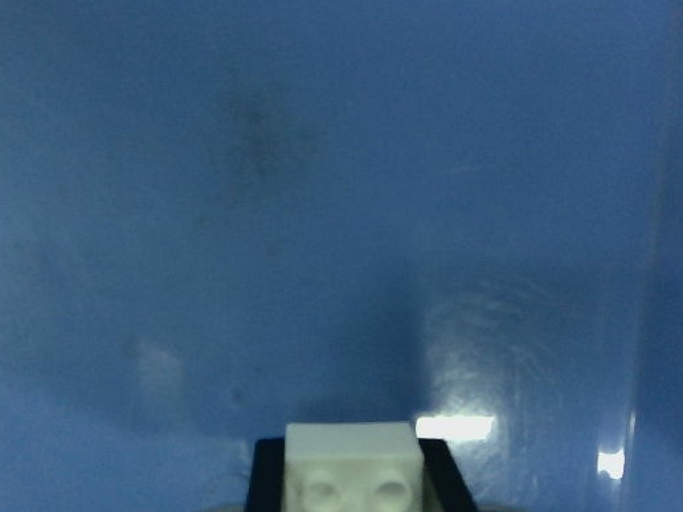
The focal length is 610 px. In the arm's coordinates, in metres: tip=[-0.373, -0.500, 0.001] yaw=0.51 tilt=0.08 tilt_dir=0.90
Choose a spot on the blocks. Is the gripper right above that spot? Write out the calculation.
Blocks: at (352, 488)
Spot straight below the gripper: (356, 471)
Gap right in the image ≈ -0.003 m
Gap up in the image ≈ 0.001 m
Image right, in the arm's axes = (cos(yaw), sin(yaw)) = (cos(0.51), sin(0.51)) = (0.873, 0.488)
Image up, in the arm's axes = (-sin(yaw), cos(yaw)) = (-0.488, 0.873)
Move = gap right × image right + gap up × image up = -0.003 × (0.873, 0.488) + 0.001 × (-0.488, 0.873) = (-0.003, -0.001) m
Goal = tip + move = (-0.373, -0.500) + (-0.003, -0.001) = (-0.376, -0.501) m
Length of the move = √((-0.003)² + (-0.001)²) = 0.003 m
Lined up (within 0.02 m)? 0.003 < 0.02, so yes
